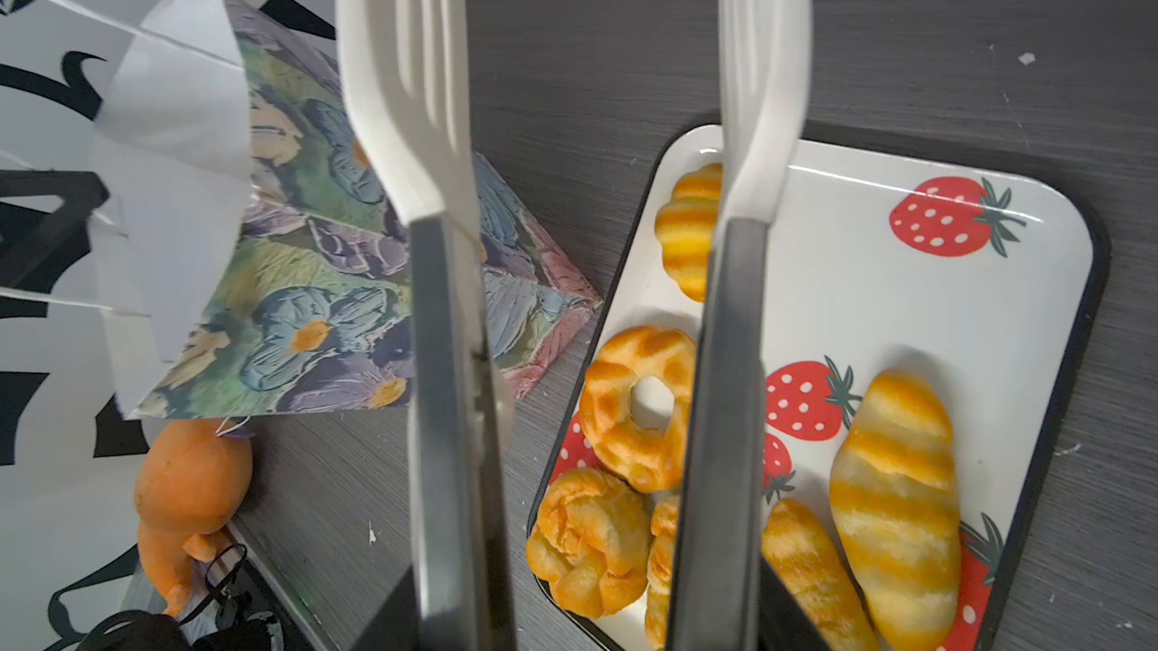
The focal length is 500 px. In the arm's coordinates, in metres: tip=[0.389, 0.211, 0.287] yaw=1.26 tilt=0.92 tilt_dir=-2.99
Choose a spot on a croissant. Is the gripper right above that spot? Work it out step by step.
Croissant: pixel (891, 474)
Where the gripper would land: (802, 462)
Gap right in the image: about 0.048 m
Gap up in the image: about -0.003 m
Image right, in the arm's axes = (cos(yaw), sin(yaw)) = (cos(1.26), sin(1.26)) = (0.306, 0.952)
Image up, in the arm's axes = (-sin(yaw), cos(yaw)) = (-0.952, 0.306)
Move = gap right * image right + gap up * image up = 0.048 * (0.306, 0.952) + (-0.003) * (-0.952, 0.306) = (0.018, 0.045) m
Target = tip + move = (0.389, 0.211) + (0.018, 0.045) = (0.407, 0.256) m
Distance to move = sqrt(0.018^2 + 0.045^2) = 0.048 m
Lined up (within 0.02 m)? 0.048 >= 0.02, so no
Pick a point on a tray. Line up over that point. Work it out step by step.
Tray: pixel (980, 316)
Where the gripper would land: (802, 462)
Gap right in the image: about 0.105 m
Gap up in the image: about 0.074 m
Image right, in the arm's axes = (cos(yaw), sin(yaw)) = (cos(1.26), sin(1.26)) = (0.306, 0.952)
Image up, in the arm's axes = (-sin(yaw), cos(yaw)) = (-0.952, 0.306)
Move = gap right * image right + gap up * image up = 0.105 * (0.306, 0.952) + 0.074 * (-0.952, 0.306) = (-0.038, 0.123) m
Target = tip + move = (0.389, 0.211) + (-0.038, 0.123) = (0.351, 0.334) m
Distance to move = sqrt((-0.038)^2 + 0.123^2) = 0.129 m
Lined up to begin with (within 0.02 m)? 0.129 >= 0.02, so no
